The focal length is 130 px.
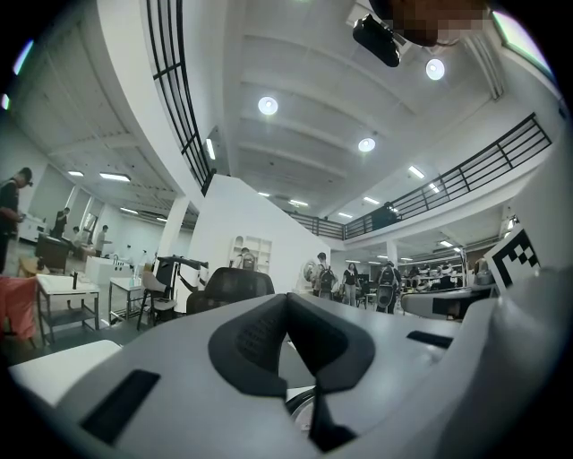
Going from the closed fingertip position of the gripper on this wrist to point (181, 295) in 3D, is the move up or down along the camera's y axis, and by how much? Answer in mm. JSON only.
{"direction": "down", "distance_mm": 1022}

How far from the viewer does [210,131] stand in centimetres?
325.2

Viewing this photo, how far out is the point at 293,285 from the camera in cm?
339.8

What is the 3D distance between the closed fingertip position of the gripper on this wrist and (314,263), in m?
3.861

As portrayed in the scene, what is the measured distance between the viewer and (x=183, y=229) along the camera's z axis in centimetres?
424.9

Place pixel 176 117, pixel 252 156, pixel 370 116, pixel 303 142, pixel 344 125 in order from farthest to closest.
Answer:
pixel 252 156, pixel 303 142, pixel 344 125, pixel 370 116, pixel 176 117

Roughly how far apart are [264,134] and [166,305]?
571.6 cm

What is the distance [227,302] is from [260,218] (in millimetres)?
3196

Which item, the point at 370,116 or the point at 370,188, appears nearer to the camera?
the point at 370,116

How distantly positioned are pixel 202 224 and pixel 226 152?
2.996 m

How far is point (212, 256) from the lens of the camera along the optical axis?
3.014 metres

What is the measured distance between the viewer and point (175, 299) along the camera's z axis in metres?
1.548

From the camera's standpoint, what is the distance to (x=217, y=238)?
125.61 inches

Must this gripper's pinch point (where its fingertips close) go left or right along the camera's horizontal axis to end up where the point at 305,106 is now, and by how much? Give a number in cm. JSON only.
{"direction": "right", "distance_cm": 68.3}

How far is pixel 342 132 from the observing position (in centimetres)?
414.8

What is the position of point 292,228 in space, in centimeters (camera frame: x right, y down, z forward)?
(23.5, 7.2, 393.0)

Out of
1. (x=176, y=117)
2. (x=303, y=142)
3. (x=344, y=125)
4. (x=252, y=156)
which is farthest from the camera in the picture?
(x=252, y=156)

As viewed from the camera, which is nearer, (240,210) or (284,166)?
(240,210)

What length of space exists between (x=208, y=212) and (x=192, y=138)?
187.2 centimetres

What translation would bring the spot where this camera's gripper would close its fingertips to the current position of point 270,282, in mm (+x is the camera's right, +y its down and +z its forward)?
(-78, 247, 568)

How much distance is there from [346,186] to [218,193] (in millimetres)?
5599

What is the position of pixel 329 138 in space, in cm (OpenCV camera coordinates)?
(173.8, -332.0, 450.0)

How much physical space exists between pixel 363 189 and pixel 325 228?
8.793 feet

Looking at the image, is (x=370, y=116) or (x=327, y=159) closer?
(x=370, y=116)

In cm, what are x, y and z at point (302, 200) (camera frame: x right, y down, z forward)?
(92.4, -130.9, 687.8)

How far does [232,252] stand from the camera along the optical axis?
3135mm

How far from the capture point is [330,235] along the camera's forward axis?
560.7 cm
